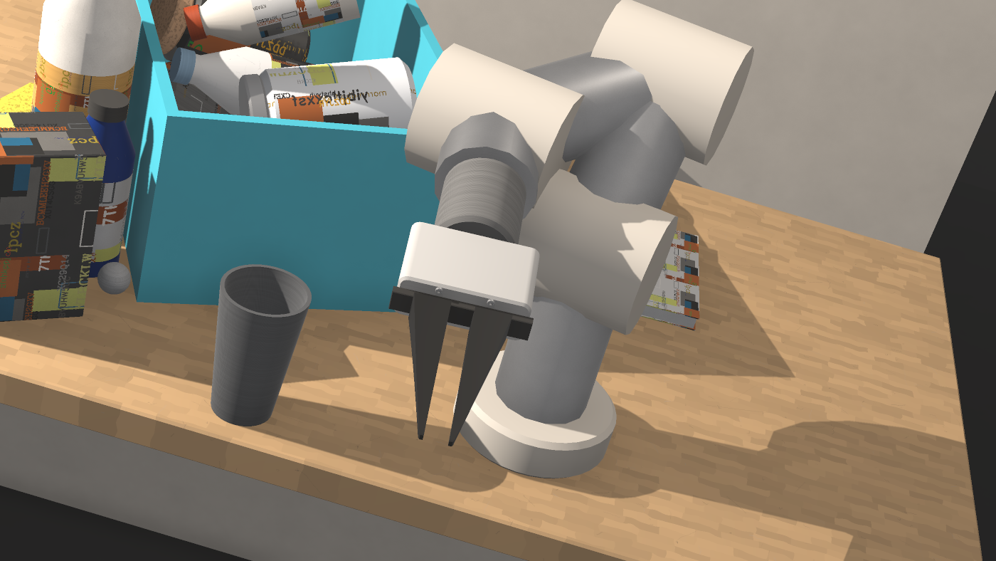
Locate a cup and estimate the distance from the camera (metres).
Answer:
[255, 340], 1.228 metres

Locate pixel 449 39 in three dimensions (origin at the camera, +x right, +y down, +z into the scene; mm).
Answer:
(-52, -261, 1878)

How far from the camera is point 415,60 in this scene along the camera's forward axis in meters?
1.541

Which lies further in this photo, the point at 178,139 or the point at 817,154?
the point at 817,154

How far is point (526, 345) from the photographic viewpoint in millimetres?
1290

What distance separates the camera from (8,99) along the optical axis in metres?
1.526

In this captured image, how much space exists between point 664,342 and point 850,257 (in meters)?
0.315

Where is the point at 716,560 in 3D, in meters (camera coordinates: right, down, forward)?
(0.162, 0.208, 1.283)

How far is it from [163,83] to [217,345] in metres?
0.219

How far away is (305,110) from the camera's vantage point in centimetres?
139.7

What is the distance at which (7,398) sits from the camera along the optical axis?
1273 millimetres

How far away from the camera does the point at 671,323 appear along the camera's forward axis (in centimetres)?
154.8

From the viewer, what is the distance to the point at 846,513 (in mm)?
1374

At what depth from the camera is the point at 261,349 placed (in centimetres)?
123.4

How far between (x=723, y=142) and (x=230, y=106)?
617mm

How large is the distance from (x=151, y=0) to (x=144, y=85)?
272 millimetres

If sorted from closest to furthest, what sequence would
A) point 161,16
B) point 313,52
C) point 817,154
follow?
point 161,16 < point 313,52 < point 817,154

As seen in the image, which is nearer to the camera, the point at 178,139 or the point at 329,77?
the point at 178,139
